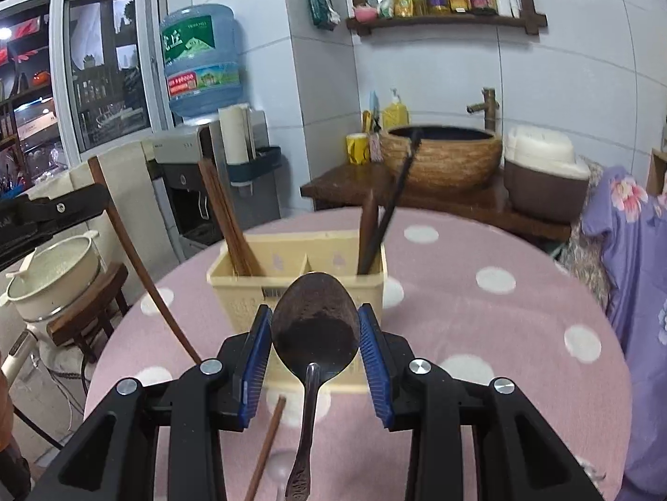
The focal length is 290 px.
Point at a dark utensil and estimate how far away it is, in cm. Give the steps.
Pixel: (370, 212)
Edge pixels: (364, 260), (372, 190)
Apparent size = sqrt((372 - 364)^2 + (260 - 190)^2) = 70 px
Real size ≈ 5.9 cm
Depth = focal length * real size / apparent size = 290 * 5.9 / 70 = 24.4 cm
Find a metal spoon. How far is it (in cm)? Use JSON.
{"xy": [315, 318], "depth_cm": 11.1}
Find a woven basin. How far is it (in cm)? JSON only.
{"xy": [453, 156], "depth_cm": 62.9}
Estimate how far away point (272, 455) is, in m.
0.21
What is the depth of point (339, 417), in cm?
24.8
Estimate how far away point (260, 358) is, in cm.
9.5
